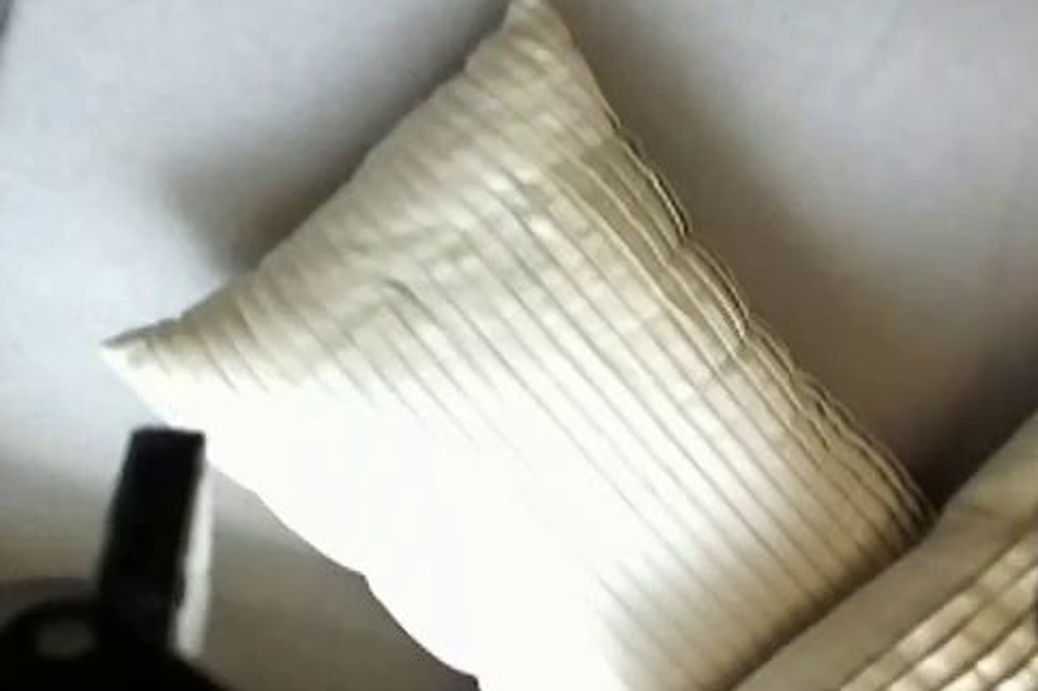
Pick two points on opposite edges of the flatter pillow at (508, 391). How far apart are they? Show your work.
Real span ~ 31.5 cm
Opposite edges: (338, 193), (747, 670)
Span in the image = sqrt((747 - 338)**2 + (670 - 193)**2) = 628 px
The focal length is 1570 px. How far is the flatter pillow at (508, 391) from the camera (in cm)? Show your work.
Depth = focal length * real span / span in the image = 1570 * 31.5 / 628 = 78.8 cm
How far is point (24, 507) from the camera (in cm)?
93.6
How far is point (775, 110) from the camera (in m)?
0.84
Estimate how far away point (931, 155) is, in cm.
83.2
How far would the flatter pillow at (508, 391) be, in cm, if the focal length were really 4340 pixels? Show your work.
Depth = focal length * real span / span in the image = 4340 * 31.5 / 628 = 217.7 cm
